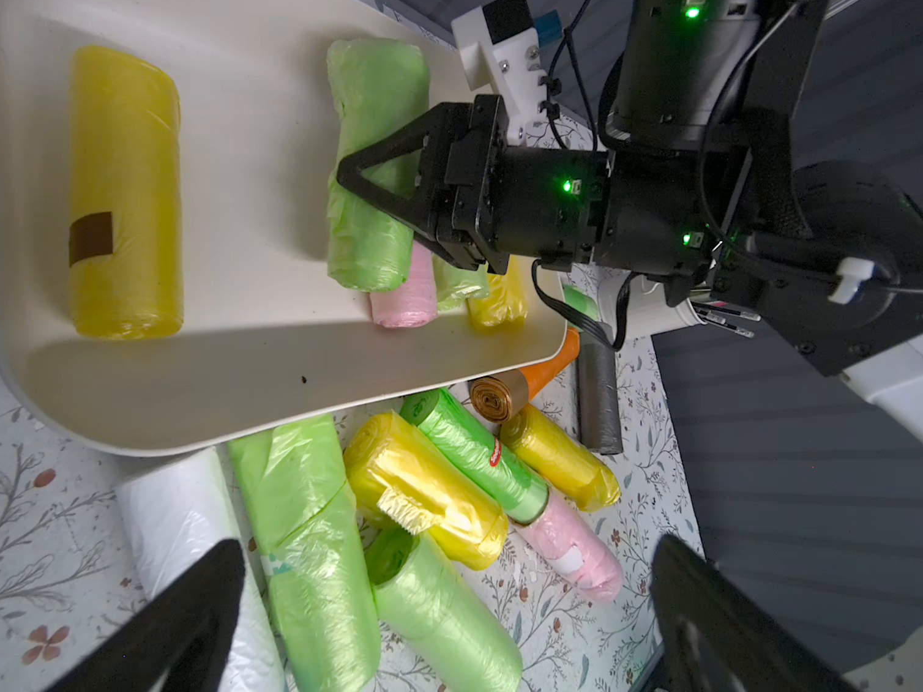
Input: Can you estimate how long the yellow roll is?
[A] 0.20 meters
[B] 0.13 meters
[C] 0.30 meters
Output: B
Input: Which is at less depth: the yellow roll or the cream-white storage box?
[A] the cream-white storage box
[B] the yellow roll
Output: B
